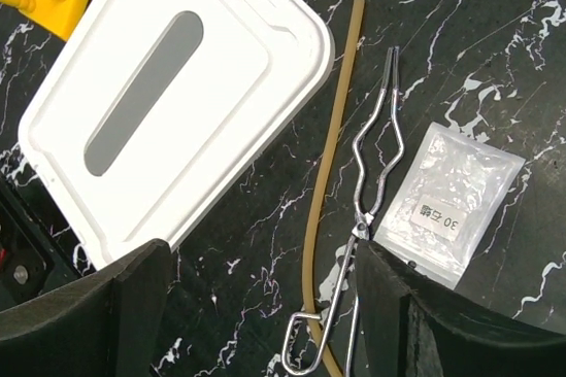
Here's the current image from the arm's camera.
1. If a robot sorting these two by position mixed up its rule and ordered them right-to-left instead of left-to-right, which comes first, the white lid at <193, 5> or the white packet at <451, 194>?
the white packet
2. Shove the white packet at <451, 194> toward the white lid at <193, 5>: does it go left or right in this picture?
left
